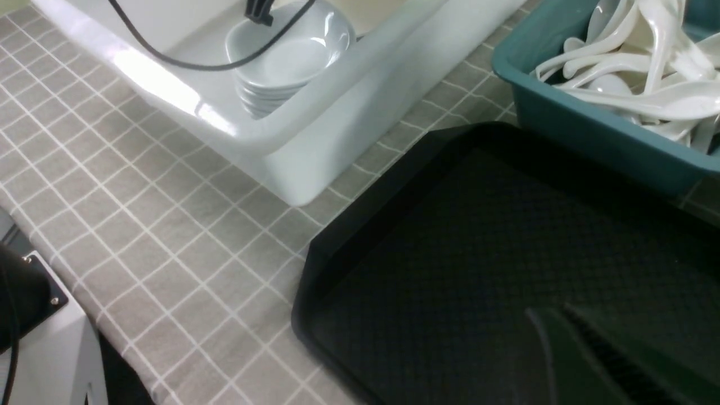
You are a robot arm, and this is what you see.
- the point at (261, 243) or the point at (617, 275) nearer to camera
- Should be the point at (617, 275).
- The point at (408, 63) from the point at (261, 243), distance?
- The distance is about 228 millimeters.
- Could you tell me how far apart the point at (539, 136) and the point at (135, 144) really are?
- Estimated: 453 millimeters.
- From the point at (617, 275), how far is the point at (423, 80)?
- Close to 275 millimeters.
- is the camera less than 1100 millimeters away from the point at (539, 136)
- Yes.
